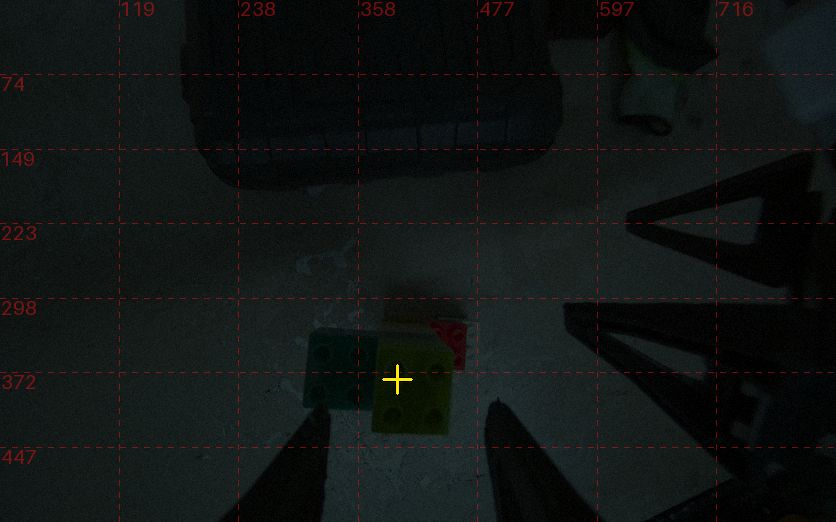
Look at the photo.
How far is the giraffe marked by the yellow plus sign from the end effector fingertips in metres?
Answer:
Distance from the claw tips to the giraffe marked by the yellow plus sign is estimated at 0.019 meters.
